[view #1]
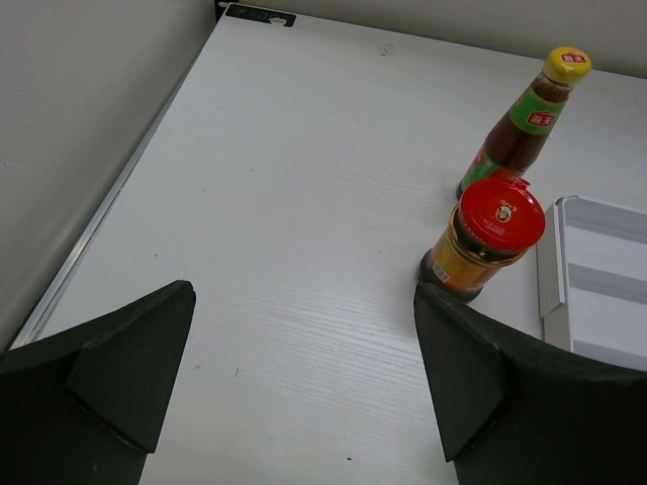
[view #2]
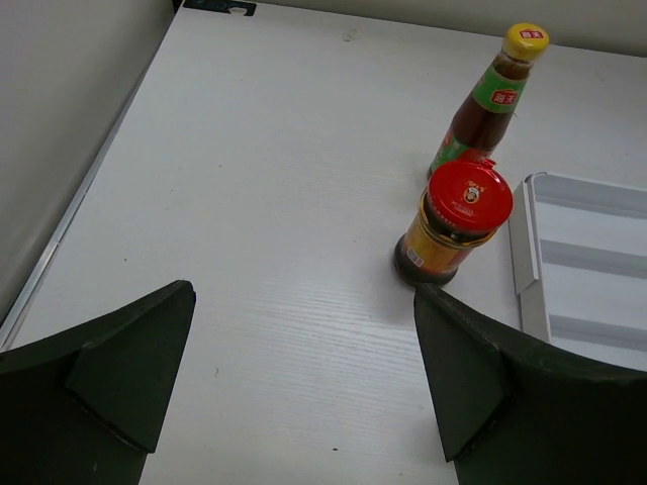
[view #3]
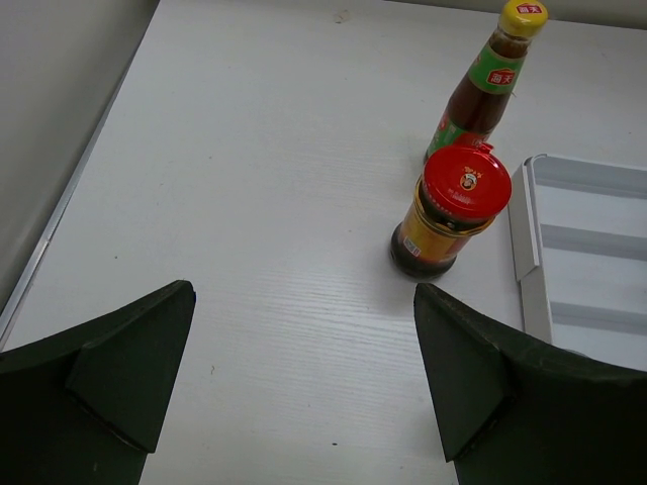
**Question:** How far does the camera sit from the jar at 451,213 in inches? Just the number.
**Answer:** 11

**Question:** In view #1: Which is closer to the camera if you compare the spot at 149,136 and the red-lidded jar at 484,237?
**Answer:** red-lidded jar at 484,237

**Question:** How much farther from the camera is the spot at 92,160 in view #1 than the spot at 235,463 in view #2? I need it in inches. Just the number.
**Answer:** 6

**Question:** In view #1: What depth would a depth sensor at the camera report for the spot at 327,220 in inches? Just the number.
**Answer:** 18

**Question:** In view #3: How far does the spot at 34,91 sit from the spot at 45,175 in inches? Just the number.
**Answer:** 4

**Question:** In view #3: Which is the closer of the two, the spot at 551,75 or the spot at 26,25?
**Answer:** spot at 26,25

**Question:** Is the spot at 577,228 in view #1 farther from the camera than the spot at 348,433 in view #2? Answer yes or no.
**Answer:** Yes

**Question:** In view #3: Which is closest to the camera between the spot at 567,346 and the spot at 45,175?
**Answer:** spot at 567,346

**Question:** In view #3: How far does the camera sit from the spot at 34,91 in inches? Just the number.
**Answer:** 16

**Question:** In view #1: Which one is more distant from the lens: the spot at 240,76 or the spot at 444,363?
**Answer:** spot at 240,76

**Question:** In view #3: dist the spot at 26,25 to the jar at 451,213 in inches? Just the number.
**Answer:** 18

